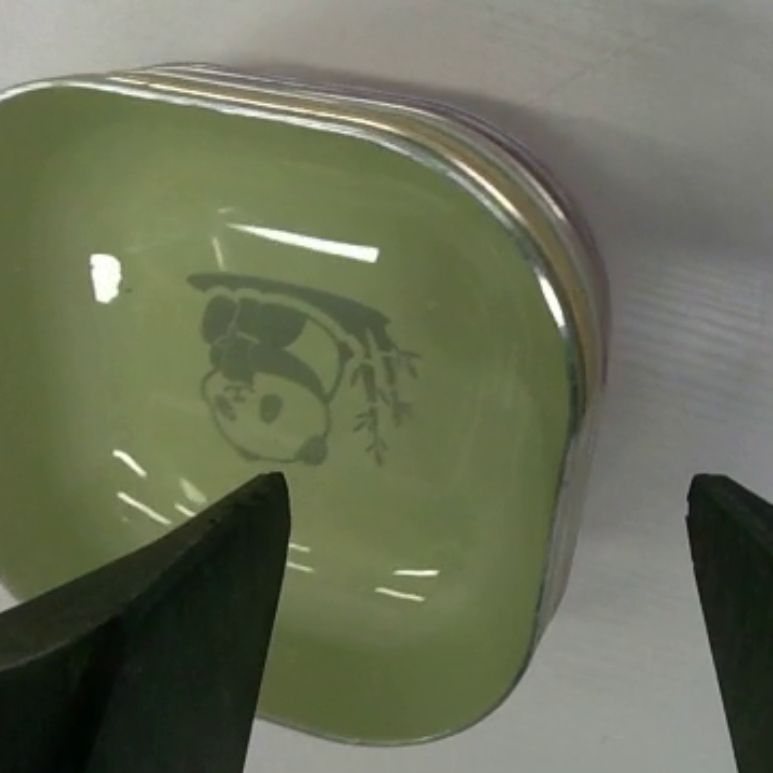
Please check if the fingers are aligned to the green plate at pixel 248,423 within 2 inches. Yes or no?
no
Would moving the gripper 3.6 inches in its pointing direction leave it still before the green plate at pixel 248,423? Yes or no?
no
